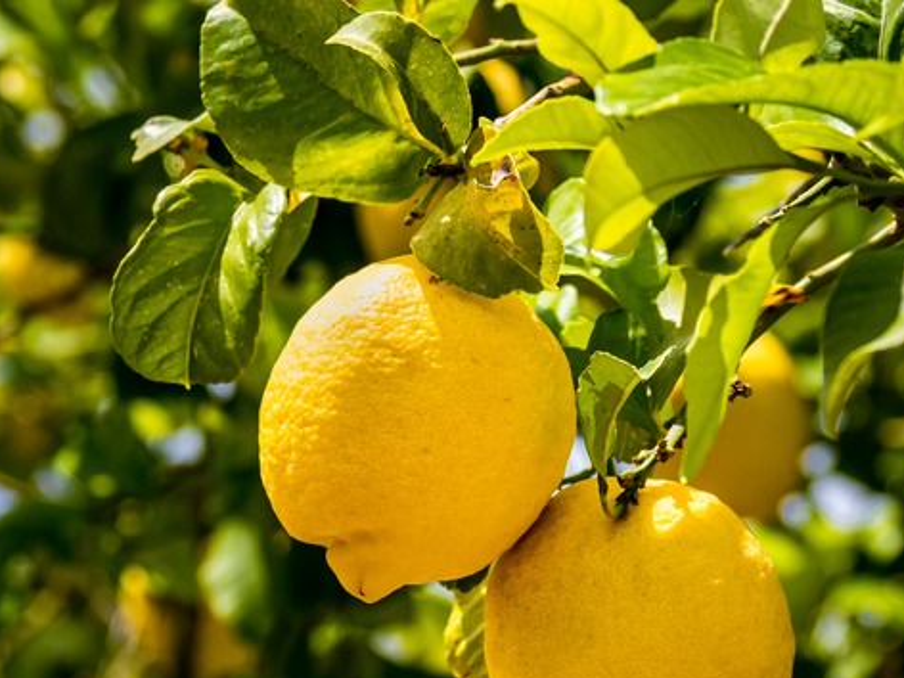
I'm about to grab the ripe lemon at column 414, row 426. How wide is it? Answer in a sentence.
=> The span of the ripe lemon at column 414, row 426 from edge to edge is 7.4 cm.
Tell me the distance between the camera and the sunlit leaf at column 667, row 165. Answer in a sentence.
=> The sunlit leaf at column 667, row 165 sits 55.9 cm from the camera.
